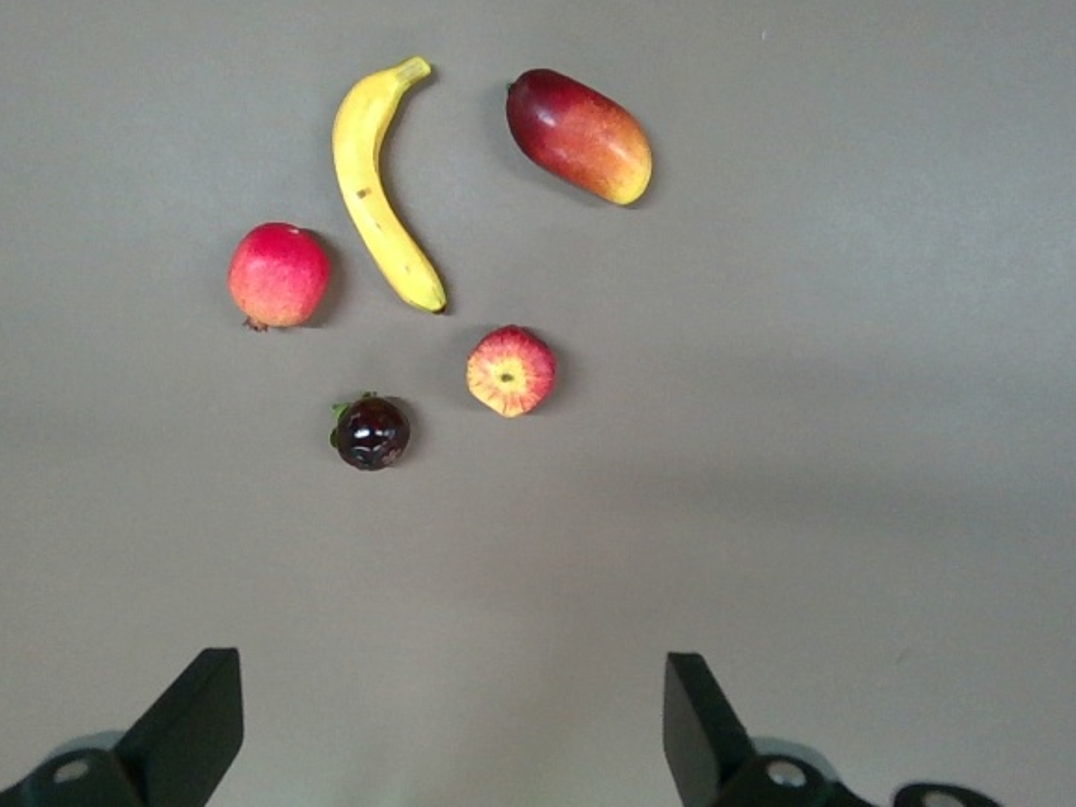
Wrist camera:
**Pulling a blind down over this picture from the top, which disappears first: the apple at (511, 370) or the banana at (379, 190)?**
The banana.

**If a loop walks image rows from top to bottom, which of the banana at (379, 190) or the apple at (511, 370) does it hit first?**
The banana.

